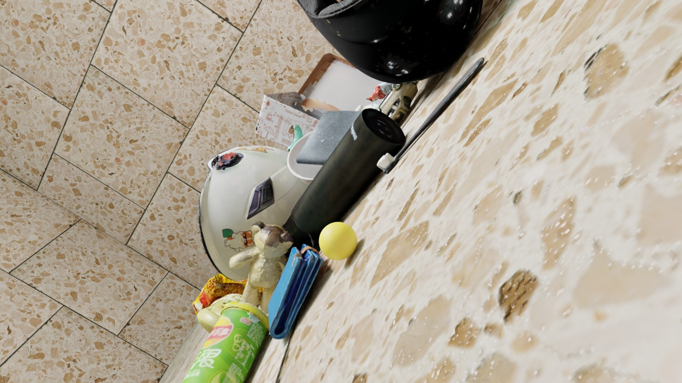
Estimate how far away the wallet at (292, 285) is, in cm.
61.1
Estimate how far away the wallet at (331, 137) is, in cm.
75.5
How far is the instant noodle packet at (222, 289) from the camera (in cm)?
95.8
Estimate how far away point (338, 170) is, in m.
0.644
